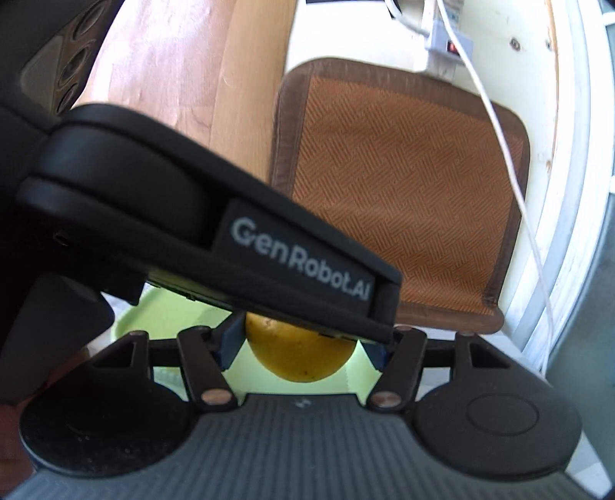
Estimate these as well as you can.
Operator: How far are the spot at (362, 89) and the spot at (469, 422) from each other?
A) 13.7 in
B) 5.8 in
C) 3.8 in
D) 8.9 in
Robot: A
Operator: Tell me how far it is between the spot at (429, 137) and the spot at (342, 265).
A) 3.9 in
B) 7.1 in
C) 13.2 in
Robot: C
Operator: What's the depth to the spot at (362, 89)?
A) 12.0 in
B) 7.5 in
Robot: A
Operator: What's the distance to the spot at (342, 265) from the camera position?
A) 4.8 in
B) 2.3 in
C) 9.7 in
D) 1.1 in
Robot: B
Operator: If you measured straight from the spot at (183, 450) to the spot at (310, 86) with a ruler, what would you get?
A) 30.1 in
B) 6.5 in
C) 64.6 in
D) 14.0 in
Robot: D
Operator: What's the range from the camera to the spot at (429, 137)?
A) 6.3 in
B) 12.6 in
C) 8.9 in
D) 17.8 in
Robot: B
